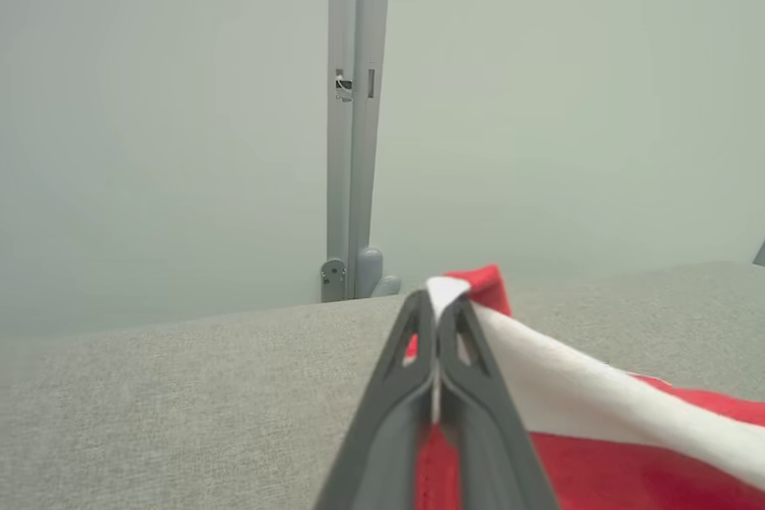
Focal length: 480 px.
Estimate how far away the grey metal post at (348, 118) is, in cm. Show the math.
True size ≈ 6.7 cm
Endpoints: (327, 118), (377, 119)
Size in pixels = √((377 − 327)² + (119 − 118)²) = 50 px
Distance = focal length × true size ÷ size in pixels = 480 × 6.7 ÷ 50 = 64.3 cm
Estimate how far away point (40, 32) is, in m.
0.459
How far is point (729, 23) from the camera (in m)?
0.747
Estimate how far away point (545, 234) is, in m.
0.857
